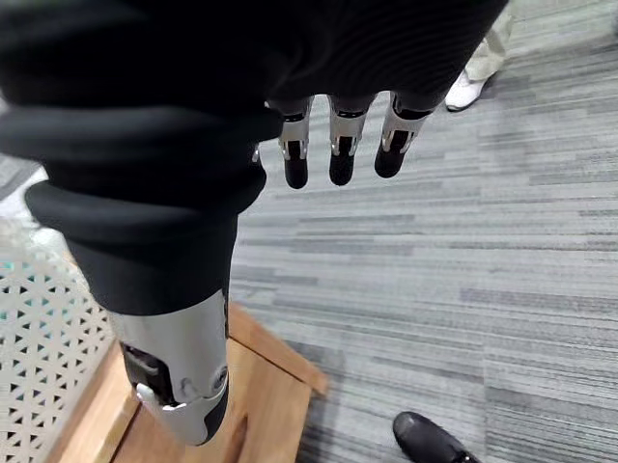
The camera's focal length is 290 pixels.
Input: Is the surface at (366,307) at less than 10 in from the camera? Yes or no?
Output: no
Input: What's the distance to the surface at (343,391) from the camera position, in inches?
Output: about 25.0 in
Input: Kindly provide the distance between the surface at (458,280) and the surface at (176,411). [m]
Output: about 0.718 m
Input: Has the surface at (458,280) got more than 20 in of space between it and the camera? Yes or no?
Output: yes
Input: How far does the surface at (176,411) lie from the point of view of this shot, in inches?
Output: about 2.5 in
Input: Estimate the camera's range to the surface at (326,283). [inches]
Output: about 30.0 in
